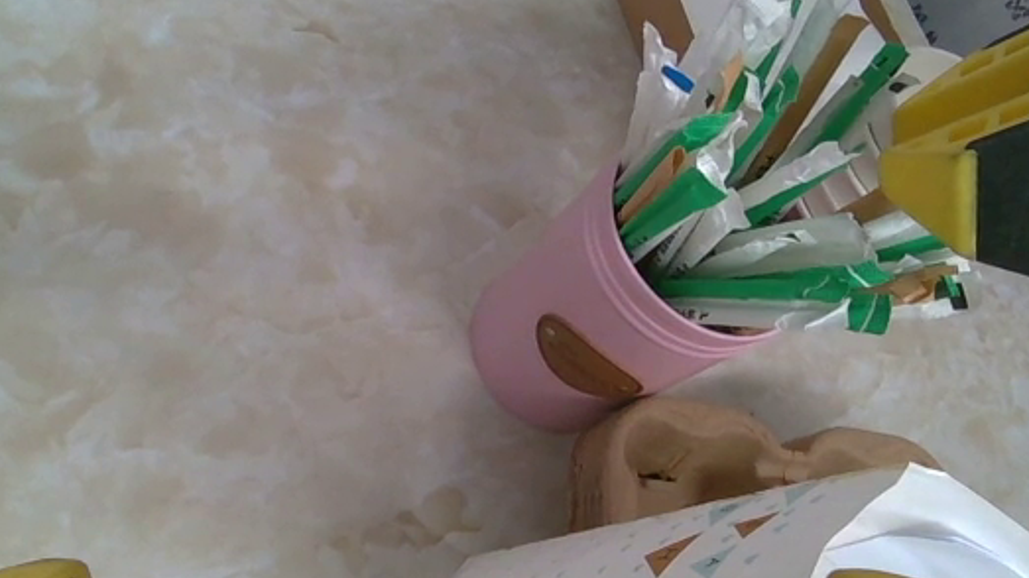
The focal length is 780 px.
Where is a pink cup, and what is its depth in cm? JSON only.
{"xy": [571, 335], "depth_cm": 35.3}
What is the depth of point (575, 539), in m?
0.274
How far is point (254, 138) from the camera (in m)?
0.447
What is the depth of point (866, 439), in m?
0.407
